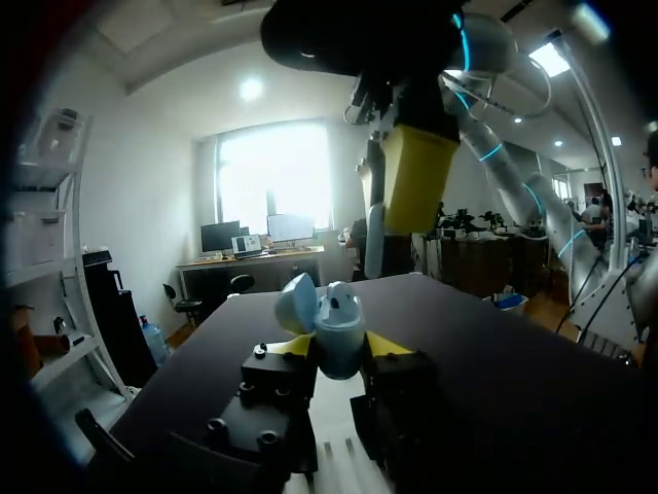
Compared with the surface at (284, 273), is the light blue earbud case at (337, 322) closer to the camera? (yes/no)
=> Yes
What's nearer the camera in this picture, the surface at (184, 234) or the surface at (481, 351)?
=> The nearer one is the surface at (481, 351).
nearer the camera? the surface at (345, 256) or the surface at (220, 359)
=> Should be the surface at (220, 359).
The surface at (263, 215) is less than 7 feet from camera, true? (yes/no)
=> No
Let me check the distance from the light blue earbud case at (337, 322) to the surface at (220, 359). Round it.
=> It's about 1 foot.
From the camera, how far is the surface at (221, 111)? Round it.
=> That's 6 feet.
